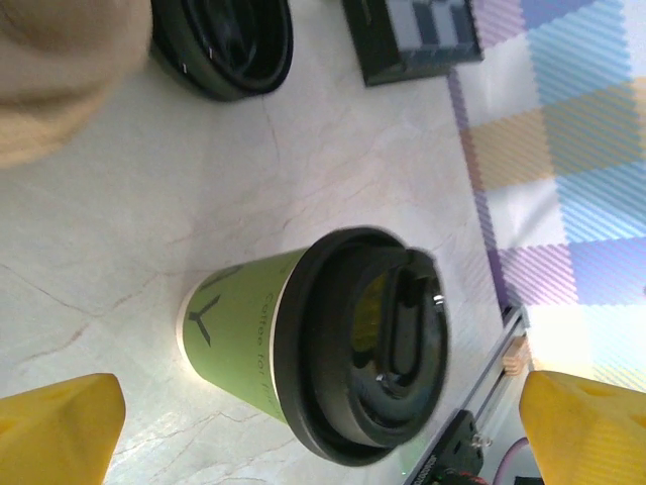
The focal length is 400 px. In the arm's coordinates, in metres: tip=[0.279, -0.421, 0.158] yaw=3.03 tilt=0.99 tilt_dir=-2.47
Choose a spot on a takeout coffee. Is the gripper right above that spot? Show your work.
Takeout coffee: pixel (313, 354)
Going straight down, the gripper lands at: (107, 356)
Error right in the image ≈ 0.023 m
Error up in the image ≈ 0.007 m
Image right, in the arm's axes = (cos(yaw), sin(yaw)) = (cos(3.03), sin(3.03)) = (-0.994, 0.111)
Image up, in the arm's axes = (-sin(yaw), cos(yaw)) = (-0.111, -0.994)
Move = error right × image right + error up × image up = 0.023 × (-0.994, 0.111) + 0.007 × (-0.111, -0.994) = (-0.024, -0.004) m
New position = tip + move = (0.279, -0.421) + (-0.024, -0.004) = (0.255, -0.425) m
Length of the move = √((-0.024)² + (-0.004)²) = 0.024 m
Lined up (within 0.02 m)? 0.024 ≥ 0.02, so no
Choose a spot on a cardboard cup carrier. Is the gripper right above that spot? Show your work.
Cardboard cup carrier: pixel (61, 82)
Going straight down, the gripper lands at: (107, 356)
Error right in the image ≈ -0.051 m
Error up in the image ≈ 0.073 m
Image right, in the arm's axes = (cos(yaw), sin(yaw)) = (cos(3.03), sin(3.03)) = (-0.994, 0.111)
Image up, in the arm's axes = (-sin(yaw), cos(yaw)) = (-0.111, -0.994)
Move = error right × image right + error up × image up = -0.051 × (-0.994, 0.111) + 0.073 × (-0.111, -0.994) = (0.043, -0.078) m
New position = tip + move = (0.279, -0.421) + (0.043, -0.078) = (0.322, -0.499) m
Length of the move = √(0.043² + (-0.078)²) = 0.089 m
Lined up (within 0.02 m)? 0.089 ≥ 0.02, so no
